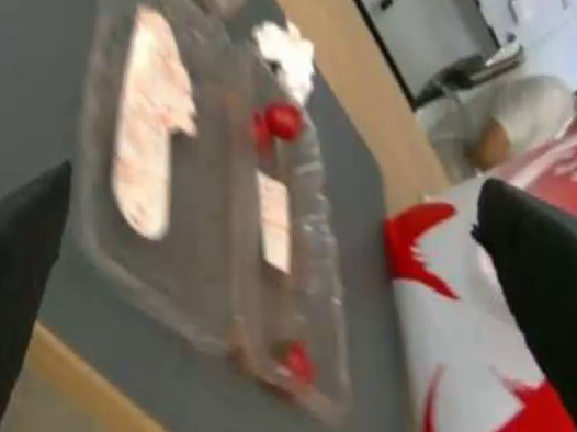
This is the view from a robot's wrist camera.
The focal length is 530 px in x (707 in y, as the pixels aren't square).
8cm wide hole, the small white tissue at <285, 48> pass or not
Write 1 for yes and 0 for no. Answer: 1
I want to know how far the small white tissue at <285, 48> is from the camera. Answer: 47cm
